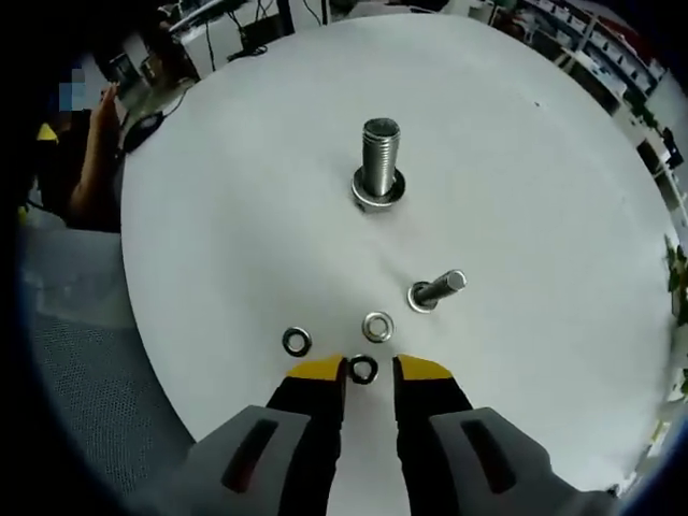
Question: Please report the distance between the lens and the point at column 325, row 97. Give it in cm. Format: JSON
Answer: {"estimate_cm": 20.5}

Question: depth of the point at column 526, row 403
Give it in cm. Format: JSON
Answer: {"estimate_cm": 11.5}

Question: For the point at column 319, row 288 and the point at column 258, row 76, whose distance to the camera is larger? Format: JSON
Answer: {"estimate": "point at column 258, row 76"}

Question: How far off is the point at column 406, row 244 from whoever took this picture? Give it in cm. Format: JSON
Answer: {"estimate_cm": 15.3}

